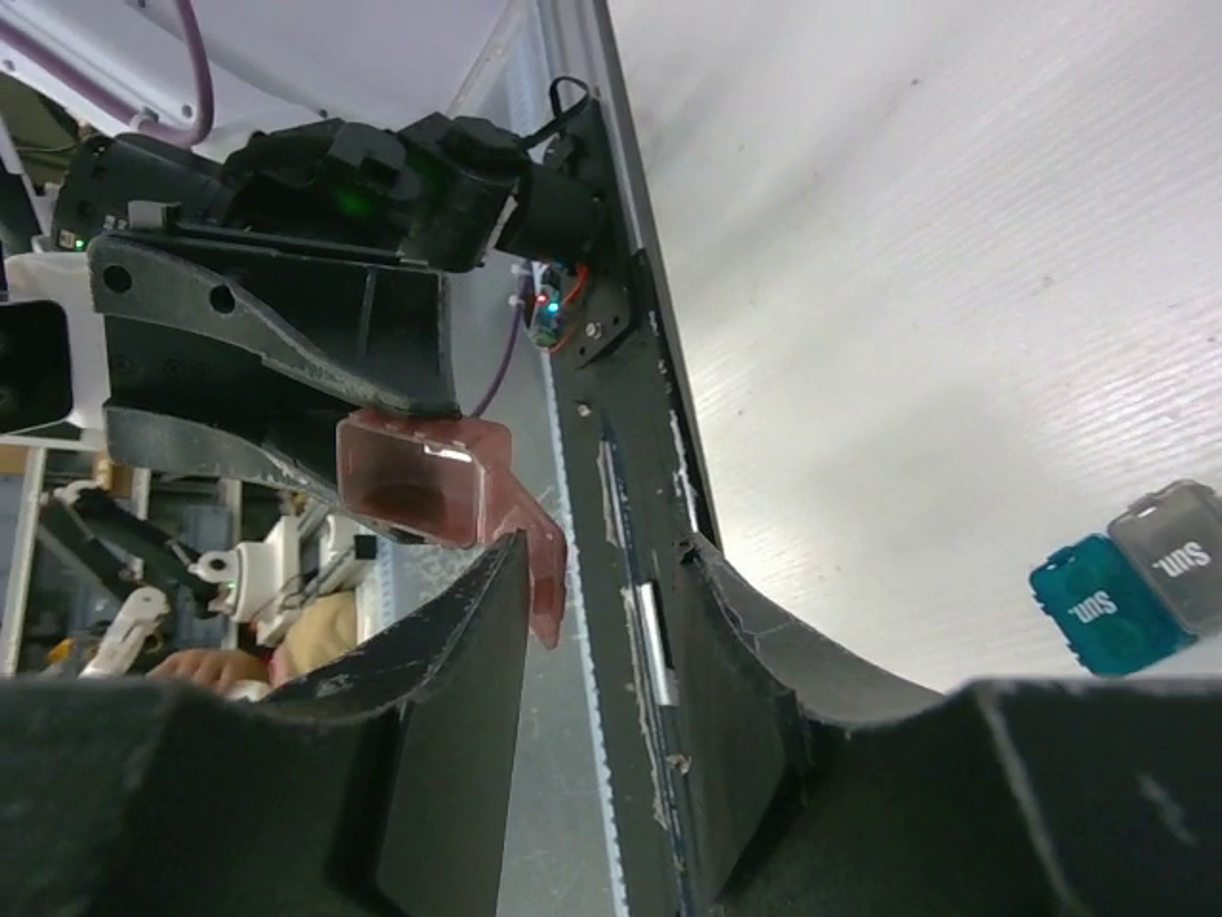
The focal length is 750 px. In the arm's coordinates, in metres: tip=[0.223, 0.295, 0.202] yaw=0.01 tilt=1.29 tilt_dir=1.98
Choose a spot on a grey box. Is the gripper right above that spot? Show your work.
Grey box: at (1175, 554)
Spot straight below the gripper: (1040, 573)
Offset right in the picture ≈ 0.048 m
Offset up in the picture ≈ 0.003 m
Picture right, in the arm's axes = (cos(yaw), sin(yaw)) = (cos(0.01), sin(0.01)) = (1.000, 0.010)
Picture up, in the arm's axes = (-sin(yaw), cos(yaw)) = (-0.010, 1.000)
Move = offset right * picture right + offset up * picture up = 0.048 * (1.000, 0.010) + 0.003 * (-0.010, 1.000) = (0.048, 0.003) m
Target = tip + move = (0.223, 0.295) + (0.048, 0.003) = (0.271, 0.298) m
Distance to move = sqrt(0.048^2 + 0.003^2) = 0.048 m
Lined up (within 0.02 m)? 0.048 >= 0.02, so no
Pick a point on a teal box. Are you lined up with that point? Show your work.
Teal box: at (1093, 598)
Spot straight below the gripper: (1040, 573)
Offset right in the picture ≈ 0.025 m
Offset up in the picture ≈ -0.009 m
Picture right, in the arm's axes = (cos(yaw), sin(yaw)) = (cos(0.01), sin(0.01)) = (1.000, 0.010)
Picture up, in the arm's axes = (-sin(yaw), cos(yaw)) = (-0.010, 1.000)
Move = offset right * picture right + offset up * picture up = 0.025 * (1.000, 0.010) + (-0.009) * (-0.010, 1.000) = (0.025, -0.009) m
Target = tip + move = (0.223, 0.295) + (0.025, -0.009) = (0.248, 0.286) m
Distance to move = sqrt(0.025^2 + (-0.009)^2) = 0.027 m
Lined up (within 0.02 m)? 0.027 >= 0.02, so no
